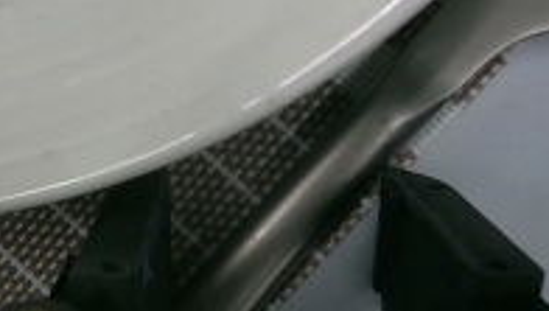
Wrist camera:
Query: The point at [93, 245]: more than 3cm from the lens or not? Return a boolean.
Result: true
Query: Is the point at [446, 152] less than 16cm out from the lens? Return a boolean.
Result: true
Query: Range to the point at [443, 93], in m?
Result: I'd say 0.109m.
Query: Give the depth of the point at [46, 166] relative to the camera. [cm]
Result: 7.3cm, roughly.
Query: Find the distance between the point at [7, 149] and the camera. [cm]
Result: It's about 7.3cm away.
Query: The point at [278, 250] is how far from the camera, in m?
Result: The camera is 0.108m from the point at [278, 250].
